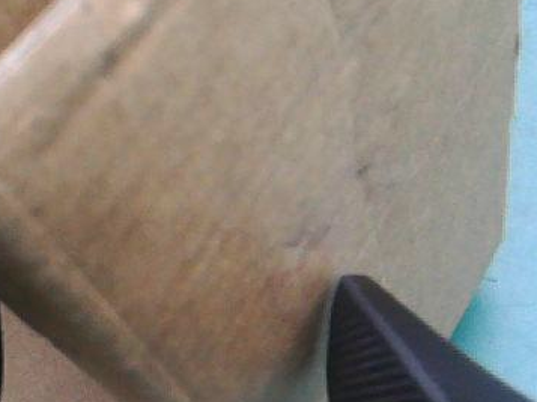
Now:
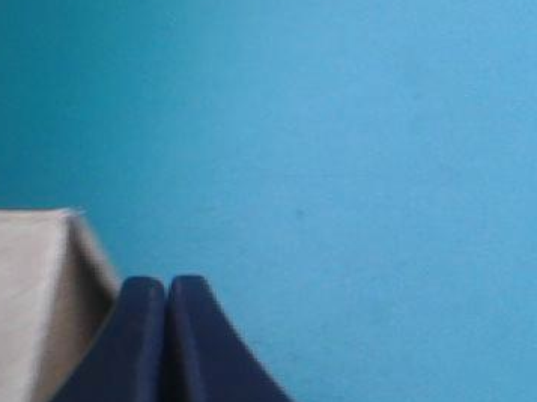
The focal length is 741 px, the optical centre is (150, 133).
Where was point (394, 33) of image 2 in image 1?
out of view
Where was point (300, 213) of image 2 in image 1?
out of view
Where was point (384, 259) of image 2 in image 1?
out of view
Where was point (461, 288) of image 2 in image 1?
out of view
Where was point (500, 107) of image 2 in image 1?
out of view
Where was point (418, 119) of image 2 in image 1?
out of view
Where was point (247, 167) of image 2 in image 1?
out of view
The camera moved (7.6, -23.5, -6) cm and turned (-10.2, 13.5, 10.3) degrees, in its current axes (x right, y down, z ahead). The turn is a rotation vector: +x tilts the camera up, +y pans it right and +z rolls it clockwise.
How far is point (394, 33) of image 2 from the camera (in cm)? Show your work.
Same point in image 1: out of view, so can't triangulate
Depth: about 40.5 cm
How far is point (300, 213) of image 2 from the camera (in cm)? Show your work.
Same point in image 1: out of view, so can't triangulate
Depth: about 37.4 cm
